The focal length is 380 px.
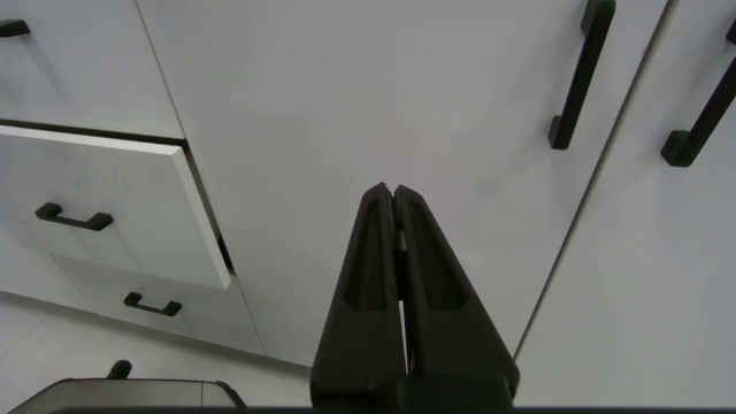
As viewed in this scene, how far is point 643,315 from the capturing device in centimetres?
38.9

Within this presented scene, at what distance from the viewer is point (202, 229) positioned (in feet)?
1.49

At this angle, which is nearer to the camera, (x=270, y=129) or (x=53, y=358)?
(x=270, y=129)

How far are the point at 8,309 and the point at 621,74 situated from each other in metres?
1.20

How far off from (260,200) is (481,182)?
23.2cm

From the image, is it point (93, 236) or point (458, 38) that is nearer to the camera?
point (458, 38)

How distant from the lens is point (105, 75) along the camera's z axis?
361 millimetres

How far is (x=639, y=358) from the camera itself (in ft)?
1.41

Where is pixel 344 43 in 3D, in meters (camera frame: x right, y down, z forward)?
(-0.021, -0.125, 0.284)

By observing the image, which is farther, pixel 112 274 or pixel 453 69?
pixel 112 274

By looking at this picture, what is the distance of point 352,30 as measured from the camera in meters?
0.28

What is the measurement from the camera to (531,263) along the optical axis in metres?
0.38

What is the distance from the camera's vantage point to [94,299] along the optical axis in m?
0.67

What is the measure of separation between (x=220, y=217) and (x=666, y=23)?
1.438ft

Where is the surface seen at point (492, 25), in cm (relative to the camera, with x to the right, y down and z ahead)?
(8.1, -12.4, 25.4)

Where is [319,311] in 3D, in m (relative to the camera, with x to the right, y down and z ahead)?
(-0.072, 0.140, 0.516)

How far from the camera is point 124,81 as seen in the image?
1.176 feet

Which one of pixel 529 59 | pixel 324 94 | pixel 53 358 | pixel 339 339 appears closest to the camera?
pixel 339 339

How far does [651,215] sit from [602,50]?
0.15 m

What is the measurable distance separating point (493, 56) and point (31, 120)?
504 millimetres

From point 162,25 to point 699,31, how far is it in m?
0.39

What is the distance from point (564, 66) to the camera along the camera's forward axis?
0.26 meters

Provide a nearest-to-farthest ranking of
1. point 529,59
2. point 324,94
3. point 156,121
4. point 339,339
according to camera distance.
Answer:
point 339,339 → point 529,59 → point 324,94 → point 156,121
